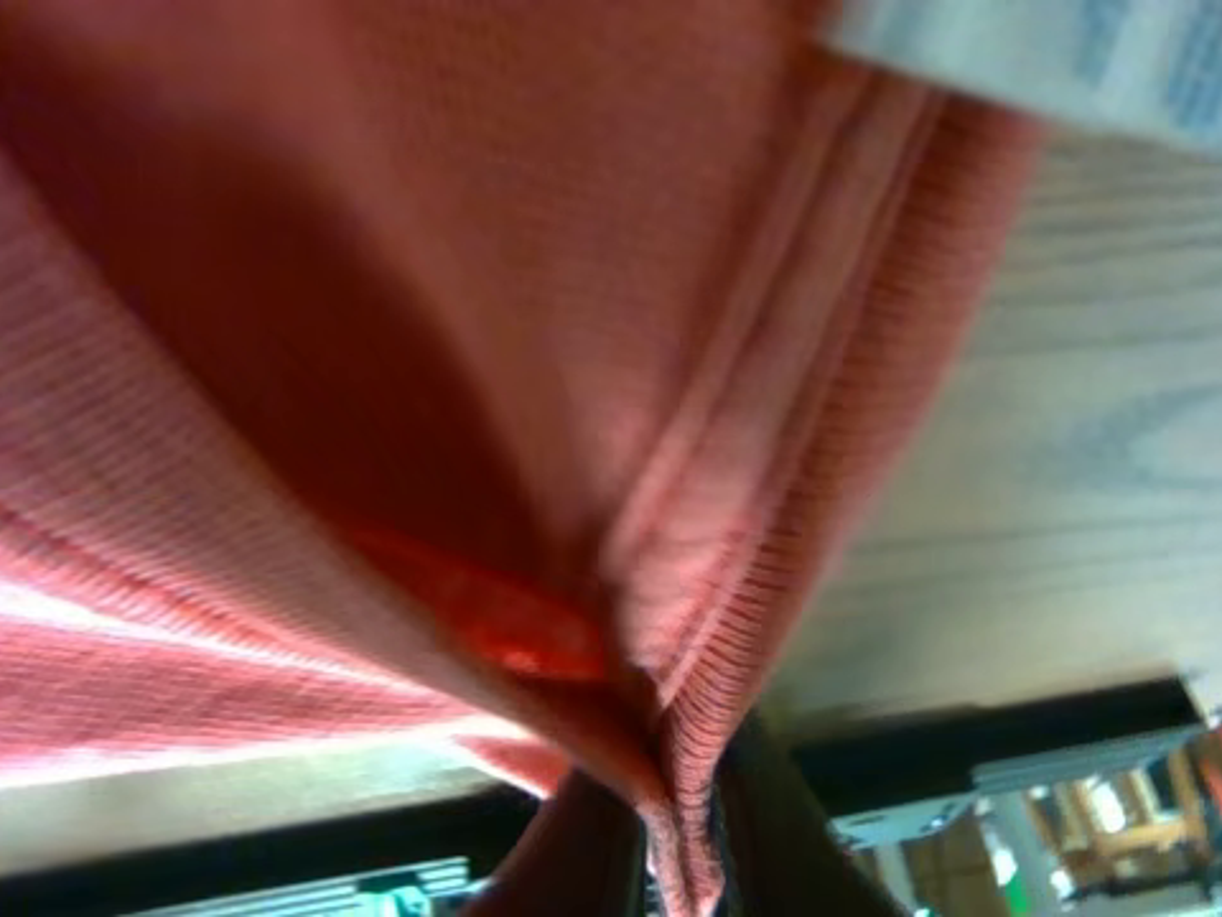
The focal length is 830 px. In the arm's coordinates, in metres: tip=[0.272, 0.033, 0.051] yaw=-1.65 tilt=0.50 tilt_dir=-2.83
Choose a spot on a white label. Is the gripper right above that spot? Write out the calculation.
White label: at (1139, 62)
Going straight down, the gripper lands at: (602, 412)
Error right in the picture ≈ 0.074 m
Error up in the picture ≈ 0.046 m
Picture right, in the arm's axes = (cos(yaw), sin(yaw)) = (cos(-1.65), sin(-1.65)) = (-0.079, -0.997)
Picture up, in the arm's axes = (-sin(yaw), cos(yaw)) = (0.997, -0.079)
Move = error right × picture right + error up × picture up = 0.074 × (-0.079, -0.997) + 0.046 × (0.997, -0.079) = (0.040, -0.077) m
New position = tip + move = (0.272, 0.033) + (0.040, -0.077) = (0.312, -0.044) m
Length of the move = √(0.040² + (-0.077)²) = 0.087 m
Lined up (within 0.02 m)? 0.087 ≥ 0.02, so no
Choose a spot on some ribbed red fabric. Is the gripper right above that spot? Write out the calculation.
Ribbed red fabric: at (375, 383)
Going straight down, the gripper lands at: (602, 412)
Error right in the picture ≈ -0.032 m
Error up in the picture ≈ 0.011 m
Picture right, in the arm's axes = (cos(yaw), sin(yaw)) = (cos(-1.65), sin(-1.65)) = (-0.079, -0.997)
Picture up, in the arm's axes = (-sin(yaw), cos(yaw)) = (0.997, -0.079)
Move = error right × picture right + error up × picture up = -0.032 × (-0.079, -0.997) + 0.011 × (0.997, -0.079) = (0.013, 0.031) m
New position = tip + move = (0.272, 0.033) + (0.013, 0.031) = (0.285, 0.064) m
Length of the move = √(0.013² + 0.031²) = 0.034 m
Lined up (within 0.02 m)? 0.034 ≥ 0.02, so no
